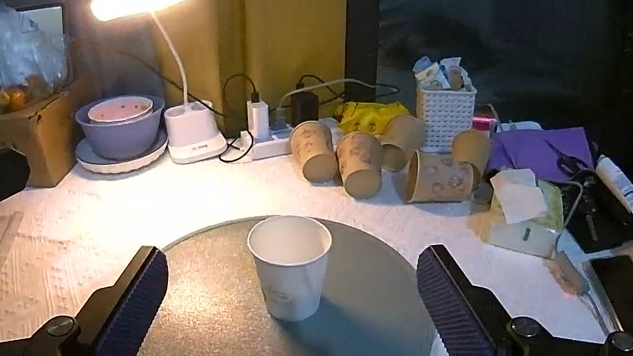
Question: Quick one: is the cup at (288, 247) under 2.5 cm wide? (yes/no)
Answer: No.

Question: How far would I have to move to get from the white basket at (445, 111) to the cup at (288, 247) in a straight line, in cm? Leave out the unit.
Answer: 40

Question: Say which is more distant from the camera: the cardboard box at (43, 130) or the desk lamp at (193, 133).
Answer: desk lamp

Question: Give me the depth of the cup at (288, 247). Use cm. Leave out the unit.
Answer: 34

